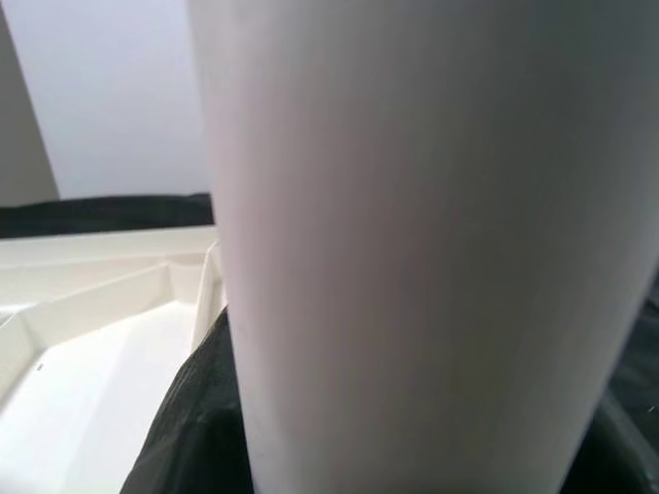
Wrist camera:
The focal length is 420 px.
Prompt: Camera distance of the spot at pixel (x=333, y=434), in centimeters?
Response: 5.9 centimeters.

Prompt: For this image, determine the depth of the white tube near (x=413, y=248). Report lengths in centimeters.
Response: 4.5 centimeters.

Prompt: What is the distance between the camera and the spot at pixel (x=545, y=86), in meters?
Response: 0.039 meters.

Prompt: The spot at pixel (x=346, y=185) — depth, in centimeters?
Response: 4.4 centimeters.

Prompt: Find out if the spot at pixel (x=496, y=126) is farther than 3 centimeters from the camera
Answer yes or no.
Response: Yes.

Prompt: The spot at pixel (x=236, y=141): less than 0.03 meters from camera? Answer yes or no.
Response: No.

